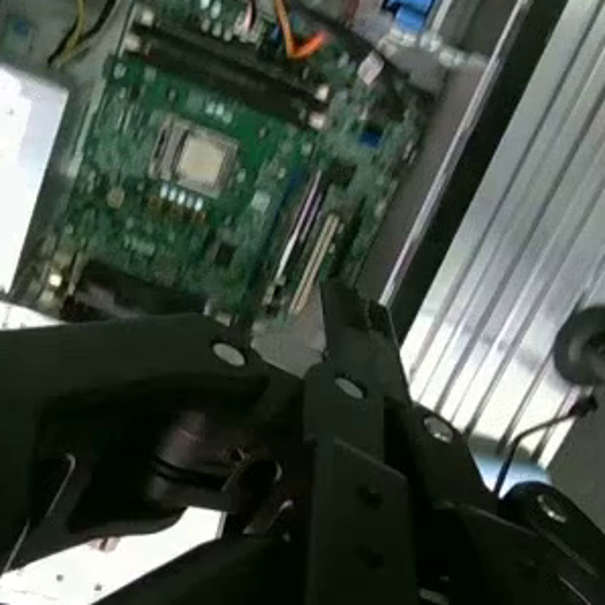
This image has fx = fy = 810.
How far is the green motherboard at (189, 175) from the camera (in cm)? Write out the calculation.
True span ≈ 24.8 cm
Edge pixels: (85, 127), (363, 256)
Span in pixels = √((363 - 85)² + (256 - 127)²) = 306 px
Depth = focal length · true span / span in pixels = 810 · 24.8 / 306 = 65.6 cm
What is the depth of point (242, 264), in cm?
68.3
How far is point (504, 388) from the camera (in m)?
0.775
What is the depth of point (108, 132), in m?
0.629
